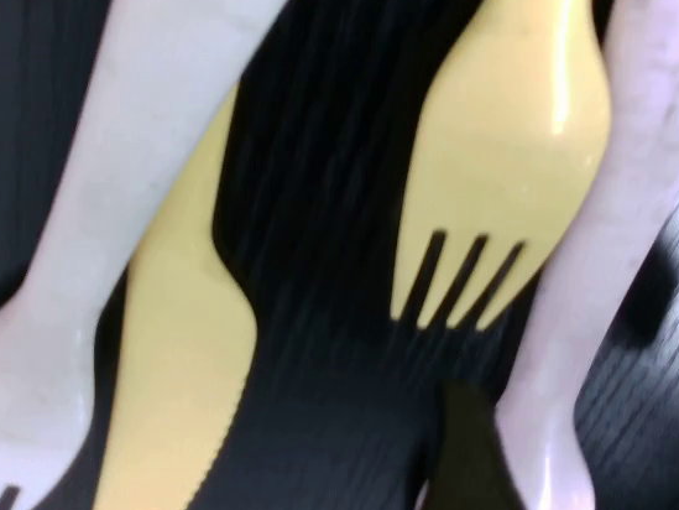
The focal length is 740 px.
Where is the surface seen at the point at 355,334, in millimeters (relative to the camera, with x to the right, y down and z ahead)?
(3, 13, 125)

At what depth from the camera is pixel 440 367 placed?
0.128 m

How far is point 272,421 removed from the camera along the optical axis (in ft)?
0.443

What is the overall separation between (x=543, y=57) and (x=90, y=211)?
6.4 cm

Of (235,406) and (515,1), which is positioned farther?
(235,406)

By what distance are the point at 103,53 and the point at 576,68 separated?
2.36 inches

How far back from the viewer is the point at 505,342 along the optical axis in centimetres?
12.5

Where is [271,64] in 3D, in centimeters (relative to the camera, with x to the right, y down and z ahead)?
(-0.9, -2.6, 10.0)

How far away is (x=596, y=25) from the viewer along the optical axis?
0.320 feet

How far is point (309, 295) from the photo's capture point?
0.120 m

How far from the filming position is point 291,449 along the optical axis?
138 mm

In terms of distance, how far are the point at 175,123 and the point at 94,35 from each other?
19 millimetres

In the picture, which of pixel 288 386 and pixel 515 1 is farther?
pixel 288 386

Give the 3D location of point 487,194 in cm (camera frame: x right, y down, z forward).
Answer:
(2.1, -0.9, 10.8)

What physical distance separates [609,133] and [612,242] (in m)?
0.019

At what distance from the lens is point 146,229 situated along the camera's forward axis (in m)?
0.111

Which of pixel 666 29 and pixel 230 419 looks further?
pixel 230 419

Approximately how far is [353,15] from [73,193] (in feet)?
0.145

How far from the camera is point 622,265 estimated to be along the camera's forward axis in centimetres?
11.7

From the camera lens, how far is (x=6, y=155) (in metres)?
0.110
